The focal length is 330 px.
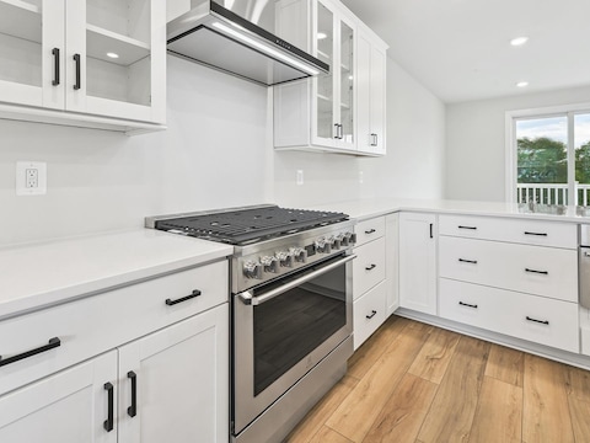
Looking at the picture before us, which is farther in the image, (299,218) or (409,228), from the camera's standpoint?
(409,228)

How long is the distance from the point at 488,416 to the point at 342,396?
728 millimetres

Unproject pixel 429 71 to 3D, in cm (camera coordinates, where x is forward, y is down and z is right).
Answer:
(454, -201, 180)

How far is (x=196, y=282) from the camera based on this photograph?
1.08m

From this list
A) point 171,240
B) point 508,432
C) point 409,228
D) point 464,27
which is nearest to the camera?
point 171,240

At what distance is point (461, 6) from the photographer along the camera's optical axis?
2.84 m

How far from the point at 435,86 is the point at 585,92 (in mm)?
2218

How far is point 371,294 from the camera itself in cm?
230

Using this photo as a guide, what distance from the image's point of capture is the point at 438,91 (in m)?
5.50

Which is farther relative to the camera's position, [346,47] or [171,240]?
[346,47]

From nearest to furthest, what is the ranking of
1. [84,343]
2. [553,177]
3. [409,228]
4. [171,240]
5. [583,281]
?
1. [84,343]
2. [171,240]
3. [583,281]
4. [409,228]
5. [553,177]

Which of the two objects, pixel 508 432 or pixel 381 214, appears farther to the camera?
pixel 381 214

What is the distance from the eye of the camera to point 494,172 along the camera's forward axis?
235 inches

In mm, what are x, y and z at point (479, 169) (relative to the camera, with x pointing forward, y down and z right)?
(6076, -936, 3296)

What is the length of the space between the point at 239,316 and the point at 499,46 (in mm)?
4102

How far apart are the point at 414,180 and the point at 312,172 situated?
8.95ft

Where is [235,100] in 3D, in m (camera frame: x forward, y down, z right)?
(2.00, -0.73, -0.36)

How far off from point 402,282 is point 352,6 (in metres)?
2.32

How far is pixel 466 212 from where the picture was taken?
8.09ft

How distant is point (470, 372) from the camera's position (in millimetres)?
2104

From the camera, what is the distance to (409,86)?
4643 millimetres

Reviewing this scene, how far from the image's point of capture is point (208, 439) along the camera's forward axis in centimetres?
115

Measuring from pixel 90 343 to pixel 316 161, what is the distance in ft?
7.18
